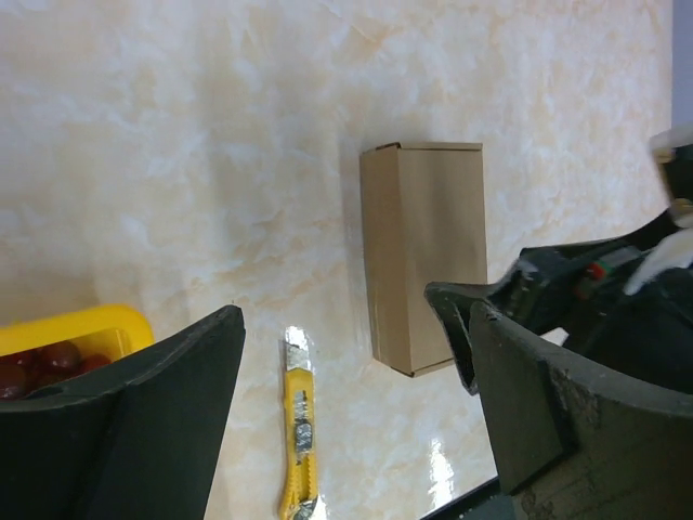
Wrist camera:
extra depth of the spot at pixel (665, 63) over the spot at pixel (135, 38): 343 mm.
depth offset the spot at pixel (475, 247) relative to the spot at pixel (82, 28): 106 mm.
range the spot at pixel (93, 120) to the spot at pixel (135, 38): 60 mm.
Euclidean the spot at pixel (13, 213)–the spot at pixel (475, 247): 324 mm.
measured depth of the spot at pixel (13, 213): 242 mm.
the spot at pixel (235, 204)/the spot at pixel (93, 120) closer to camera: The spot at pixel (93, 120).
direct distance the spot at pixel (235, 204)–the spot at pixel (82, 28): 137 mm.
